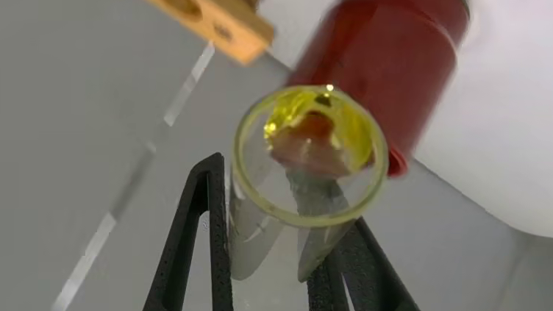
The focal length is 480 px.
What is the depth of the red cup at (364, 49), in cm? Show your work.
Physical size: about 7.2 cm
Endpoints: (321, 24), (441, 94)
Size in the image = sqrt((441 - 321)^2 + (94 - 24)^2) = 139 px
Depth = focal length * physical size / size in the image = 480 * 7.2 / 139 = 24.9 cm
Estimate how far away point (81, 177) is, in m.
0.397
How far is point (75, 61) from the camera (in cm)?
38.8
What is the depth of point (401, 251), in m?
0.489
